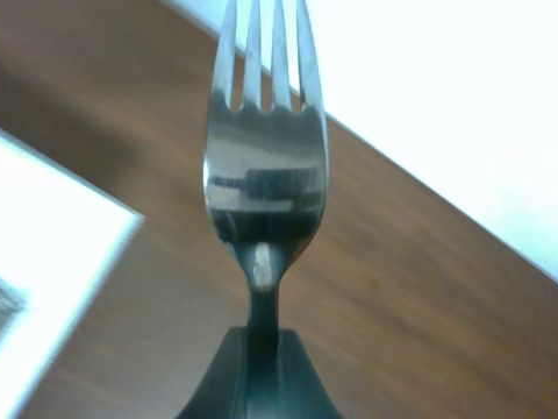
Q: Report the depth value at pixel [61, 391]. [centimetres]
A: It's roughly 21.7 centimetres from the lens.
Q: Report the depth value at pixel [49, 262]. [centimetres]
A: It's roughly 22.0 centimetres from the lens.
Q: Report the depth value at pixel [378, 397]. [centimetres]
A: It's roughly 26.7 centimetres from the lens.
